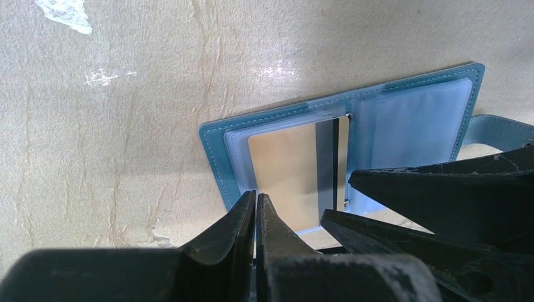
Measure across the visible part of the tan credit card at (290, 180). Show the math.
Actual span ≈ 5.6 cm
Opposite edges: (258, 187), (346, 168)
Apparent span = √((346 - 258)² + (187 - 168)²) = 90 px
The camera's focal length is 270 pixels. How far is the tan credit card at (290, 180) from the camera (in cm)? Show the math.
Distance = focal length · actual span / apparent span = 270 · 5.6 / 90 = 16.8 cm
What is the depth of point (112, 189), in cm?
15.2
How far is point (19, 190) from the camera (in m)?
0.141
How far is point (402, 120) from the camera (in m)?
0.157
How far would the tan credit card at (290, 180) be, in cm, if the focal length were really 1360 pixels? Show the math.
Distance = focal length · actual span / apparent span = 1360 · 5.6 / 90 = 84.6 cm
